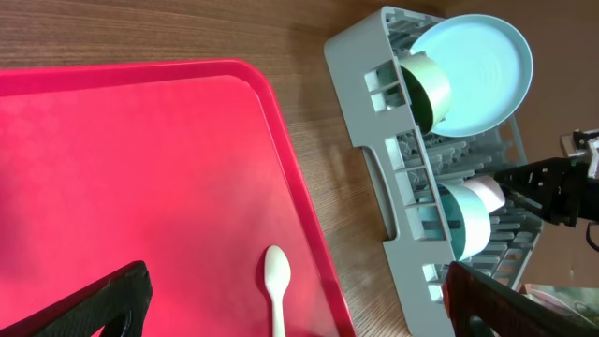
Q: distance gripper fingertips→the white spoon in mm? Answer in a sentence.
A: I estimate 240 millimetres.
